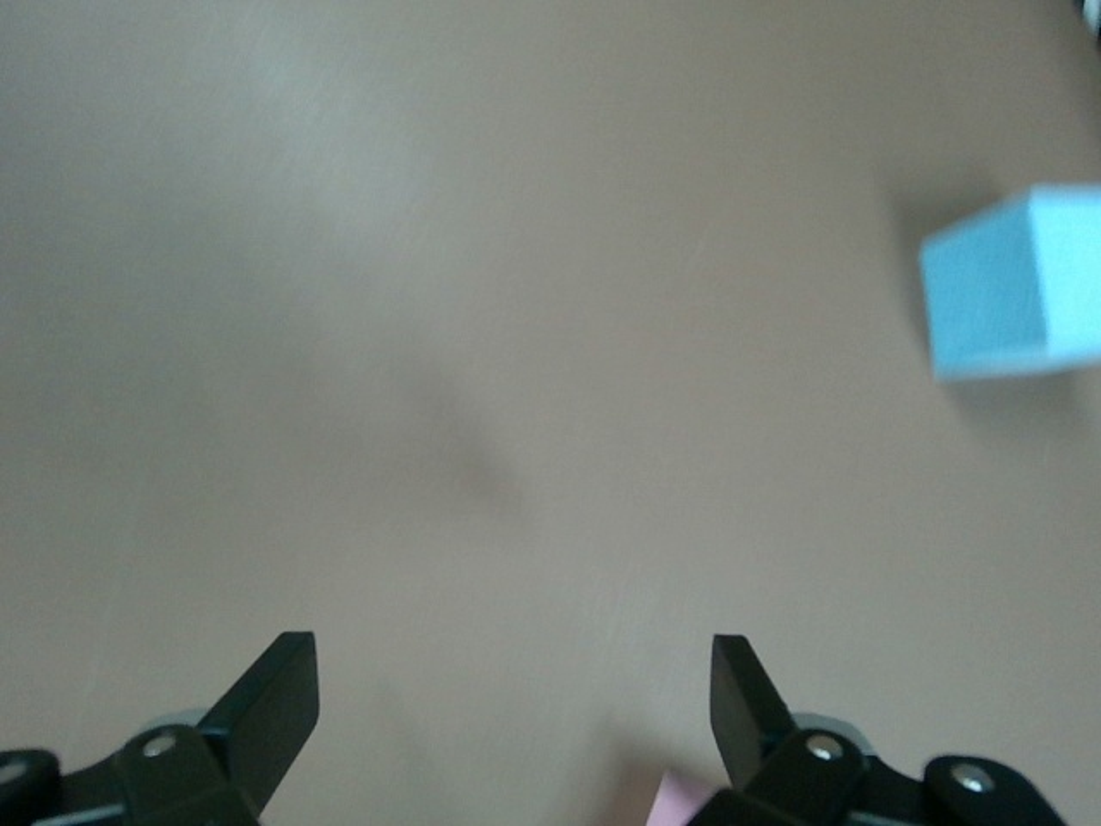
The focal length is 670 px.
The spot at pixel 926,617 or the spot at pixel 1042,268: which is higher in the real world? The spot at pixel 1042,268
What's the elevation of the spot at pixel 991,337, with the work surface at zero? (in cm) 3.2 centimetres
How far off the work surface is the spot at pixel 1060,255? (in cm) 5.8 centimetres
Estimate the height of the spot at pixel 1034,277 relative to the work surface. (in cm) 5.5 centimetres
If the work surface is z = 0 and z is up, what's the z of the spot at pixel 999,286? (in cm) 4.0 centimetres
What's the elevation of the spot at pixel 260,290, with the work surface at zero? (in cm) 0.0 centimetres
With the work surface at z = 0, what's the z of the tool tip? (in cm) 9.9 centimetres
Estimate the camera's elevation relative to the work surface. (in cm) 26.6 centimetres
